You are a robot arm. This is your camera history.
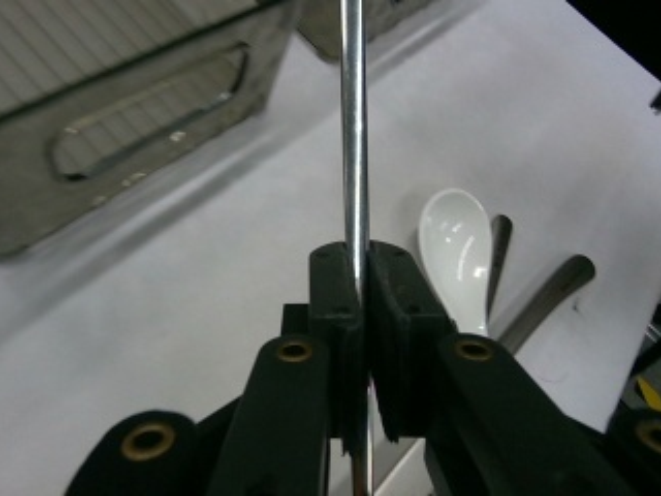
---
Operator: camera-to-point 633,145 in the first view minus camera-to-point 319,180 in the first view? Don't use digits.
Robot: eleven centimetres
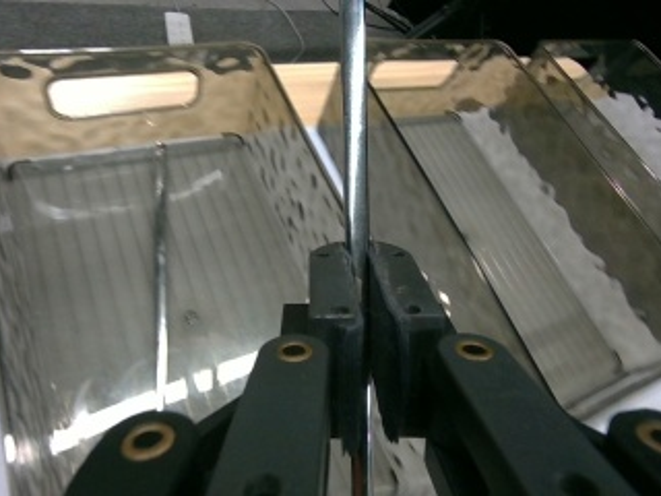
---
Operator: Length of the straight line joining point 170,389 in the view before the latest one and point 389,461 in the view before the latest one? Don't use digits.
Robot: ten centimetres
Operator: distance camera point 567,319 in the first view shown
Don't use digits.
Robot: twenty-six centimetres
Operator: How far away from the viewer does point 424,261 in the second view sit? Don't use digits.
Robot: twenty-seven centimetres
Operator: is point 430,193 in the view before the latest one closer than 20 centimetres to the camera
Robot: no
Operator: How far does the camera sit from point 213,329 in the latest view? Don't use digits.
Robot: twenty-five centimetres
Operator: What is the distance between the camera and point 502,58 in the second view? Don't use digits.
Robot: thirty-seven centimetres
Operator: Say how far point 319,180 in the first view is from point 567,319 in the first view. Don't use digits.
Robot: sixteen centimetres
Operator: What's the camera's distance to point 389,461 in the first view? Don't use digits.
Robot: nineteen centimetres
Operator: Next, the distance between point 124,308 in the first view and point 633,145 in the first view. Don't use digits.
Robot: thirty-seven centimetres
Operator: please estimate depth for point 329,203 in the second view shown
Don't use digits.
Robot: twenty-four centimetres
